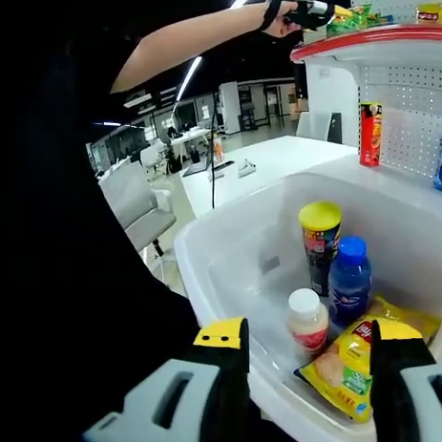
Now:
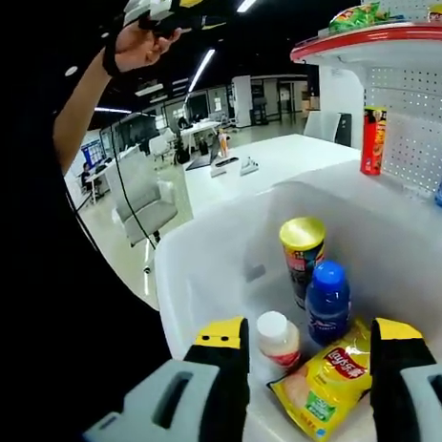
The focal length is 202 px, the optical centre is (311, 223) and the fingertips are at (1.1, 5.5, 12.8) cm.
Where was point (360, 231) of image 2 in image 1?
[372, 211]
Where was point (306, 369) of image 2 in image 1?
[337, 347]
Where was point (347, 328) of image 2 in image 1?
[369, 304]
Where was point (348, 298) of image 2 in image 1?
[370, 272]
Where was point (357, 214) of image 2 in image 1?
[369, 195]
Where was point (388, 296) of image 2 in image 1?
[402, 270]
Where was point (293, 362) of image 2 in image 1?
[321, 342]
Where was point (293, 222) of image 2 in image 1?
[311, 205]
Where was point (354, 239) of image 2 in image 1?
[367, 219]
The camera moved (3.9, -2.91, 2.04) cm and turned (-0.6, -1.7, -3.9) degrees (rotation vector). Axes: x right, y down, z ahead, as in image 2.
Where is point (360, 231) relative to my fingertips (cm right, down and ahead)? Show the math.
Match in image 1: (372, 211)
Lens distortion: too large to triangulate
Depth by eye ~ 31.4 cm
Right of the camera ~ 7.8 cm
Down from the camera ~ 1.2 cm
Offset = (right, down, depth) - fingertips = (7.8, 1.2, 31.4) - (1.1, 5.5, 12.8) = (6.7, -4.3, 18.6) cm
Between the fingers? no
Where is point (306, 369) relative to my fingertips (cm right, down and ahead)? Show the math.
Match in image 1: (337, 347)
Lens distortion: too large to triangulate
Depth by eye ~ 22.9 cm
Right of the camera ~ -0.6 cm
Down from the camera ~ 20.6 cm
Offset = (right, down, depth) - fingertips = (-0.6, 20.6, 22.9) - (1.1, 5.5, 12.8) = (-1.7, 15.1, 10.1) cm
Between the fingers? no
